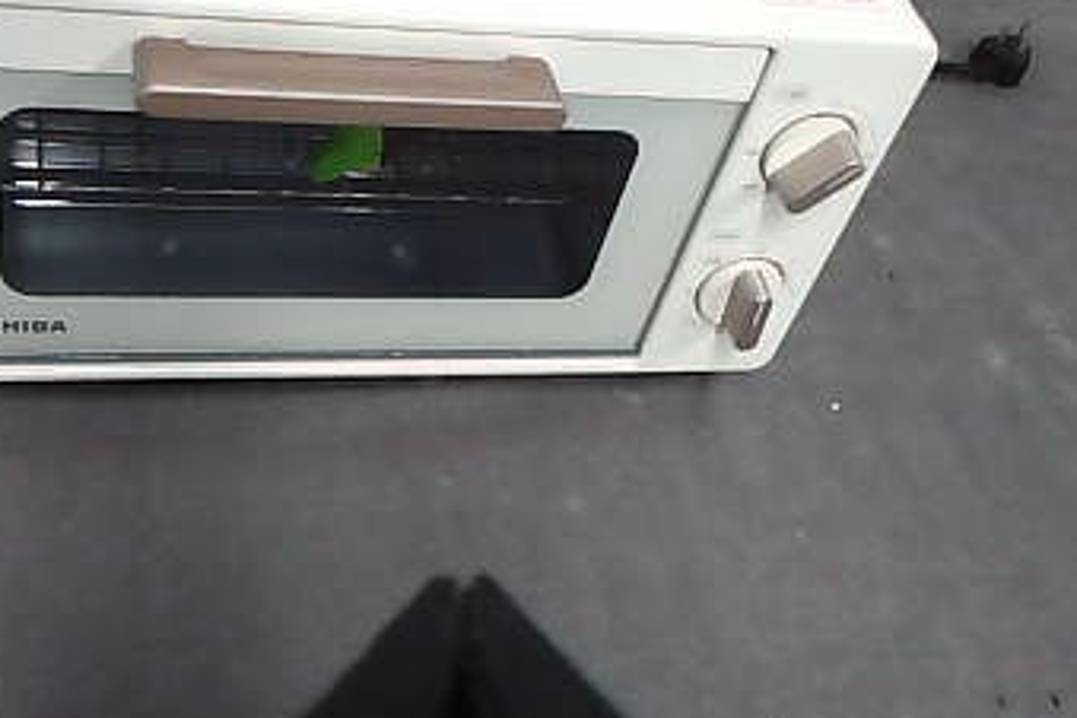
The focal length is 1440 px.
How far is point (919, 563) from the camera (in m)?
0.615
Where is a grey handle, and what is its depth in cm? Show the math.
Position in the image: (185, 81)
Opposite edges: (136, 76), (561, 99)
Size in the image = sqrt((561 - 136)^2 + (99 - 76)^2) = 426 px
True size ≈ 13.2 cm
Depth = focal length * true size / size in the image = 1440 * 13.2 / 426 = 44.6 cm
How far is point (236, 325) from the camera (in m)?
0.554
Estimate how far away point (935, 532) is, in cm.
62.8
